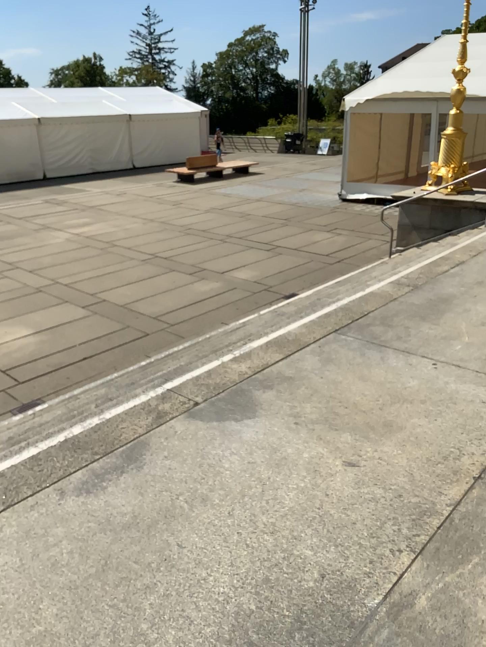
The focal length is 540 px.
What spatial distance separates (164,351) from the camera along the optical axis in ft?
11.9

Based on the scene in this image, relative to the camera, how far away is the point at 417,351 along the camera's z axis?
11.7 ft

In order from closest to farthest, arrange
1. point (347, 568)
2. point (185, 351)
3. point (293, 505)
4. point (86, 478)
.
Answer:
point (347, 568) < point (293, 505) < point (86, 478) < point (185, 351)

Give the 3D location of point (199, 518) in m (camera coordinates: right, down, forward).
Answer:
(-0.17, 0.80, 2.14)

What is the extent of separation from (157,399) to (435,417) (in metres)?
1.49

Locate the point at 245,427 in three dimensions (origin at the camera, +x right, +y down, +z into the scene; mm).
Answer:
(18, 562, 2752)

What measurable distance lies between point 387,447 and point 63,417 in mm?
1660

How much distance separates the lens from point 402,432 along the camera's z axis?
2666 millimetres

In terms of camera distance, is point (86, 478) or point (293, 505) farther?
point (86, 478)

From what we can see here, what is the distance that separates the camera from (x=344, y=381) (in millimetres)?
3174

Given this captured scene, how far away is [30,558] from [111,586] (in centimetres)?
35

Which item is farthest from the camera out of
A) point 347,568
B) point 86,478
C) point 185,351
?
point 185,351

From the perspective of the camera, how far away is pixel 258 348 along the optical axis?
360cm

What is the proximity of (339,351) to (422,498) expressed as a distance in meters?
1.45

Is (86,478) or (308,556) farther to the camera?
(86,478)

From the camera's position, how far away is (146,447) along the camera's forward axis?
8.57ft

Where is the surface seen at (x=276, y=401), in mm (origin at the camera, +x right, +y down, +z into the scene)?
(187, 470, 2986)

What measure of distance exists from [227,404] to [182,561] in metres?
1.12

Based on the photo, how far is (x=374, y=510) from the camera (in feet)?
7.08

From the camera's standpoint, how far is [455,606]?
5.70 ft

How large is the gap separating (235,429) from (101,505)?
2.52 ft

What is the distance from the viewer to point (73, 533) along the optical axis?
6.84ft
